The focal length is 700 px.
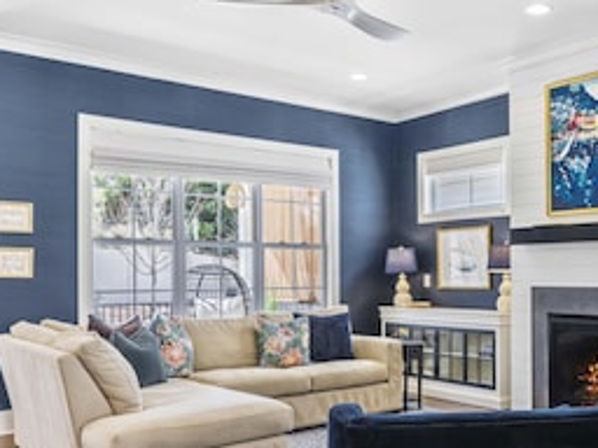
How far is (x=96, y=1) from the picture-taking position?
480 cm

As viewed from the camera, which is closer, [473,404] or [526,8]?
[526,8]

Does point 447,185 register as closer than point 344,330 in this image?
No

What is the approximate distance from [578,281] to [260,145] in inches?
124

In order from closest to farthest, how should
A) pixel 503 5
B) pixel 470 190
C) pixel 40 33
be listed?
pixel 503 5, pixel 40 33, pixel 470 190

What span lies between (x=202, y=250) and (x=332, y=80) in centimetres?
192

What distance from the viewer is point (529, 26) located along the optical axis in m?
4.82

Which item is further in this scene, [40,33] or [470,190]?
[470,190]

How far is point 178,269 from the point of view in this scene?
21.0 ft

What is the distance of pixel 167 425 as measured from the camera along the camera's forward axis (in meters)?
3.50

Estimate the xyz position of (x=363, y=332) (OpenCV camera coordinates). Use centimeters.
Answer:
(69, 113, 717)

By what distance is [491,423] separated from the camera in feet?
4.99

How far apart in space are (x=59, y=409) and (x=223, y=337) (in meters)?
1.85

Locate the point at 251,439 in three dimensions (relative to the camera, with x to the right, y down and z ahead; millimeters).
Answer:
(-234, 1151, 3751)

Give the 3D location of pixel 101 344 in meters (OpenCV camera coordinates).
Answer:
(-0.96, 0.62, 3.74)

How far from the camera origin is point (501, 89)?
20.5 ft

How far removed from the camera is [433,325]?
635cm

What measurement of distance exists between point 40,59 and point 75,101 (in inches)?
14.3

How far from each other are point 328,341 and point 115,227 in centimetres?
200

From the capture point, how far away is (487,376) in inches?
229

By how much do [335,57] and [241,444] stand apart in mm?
3258

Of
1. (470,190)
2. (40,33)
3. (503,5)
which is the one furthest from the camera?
(470,190)

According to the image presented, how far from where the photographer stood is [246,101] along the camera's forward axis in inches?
260
